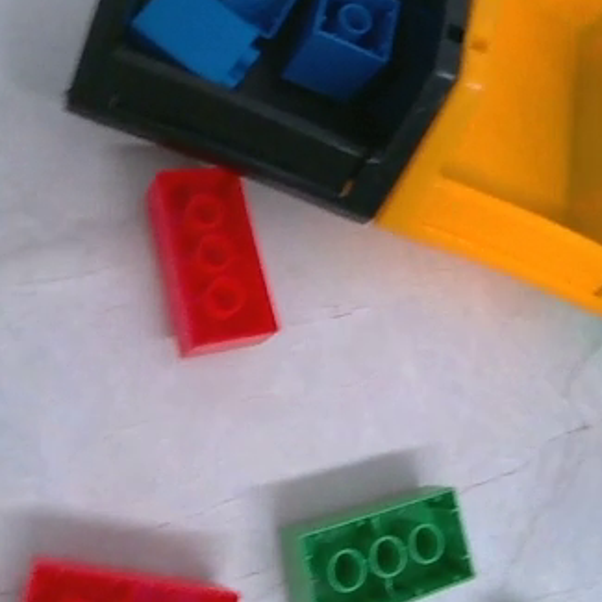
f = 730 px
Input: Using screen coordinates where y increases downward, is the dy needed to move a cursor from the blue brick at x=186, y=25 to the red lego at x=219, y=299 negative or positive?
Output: Positive
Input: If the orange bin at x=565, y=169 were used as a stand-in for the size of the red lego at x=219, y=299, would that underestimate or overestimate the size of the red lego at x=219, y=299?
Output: Overestimate
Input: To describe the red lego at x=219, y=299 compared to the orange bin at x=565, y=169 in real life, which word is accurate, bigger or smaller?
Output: Smaller
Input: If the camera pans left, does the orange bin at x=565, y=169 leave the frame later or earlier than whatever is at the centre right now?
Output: Earlier
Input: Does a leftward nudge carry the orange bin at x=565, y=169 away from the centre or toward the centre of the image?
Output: Toward the centre
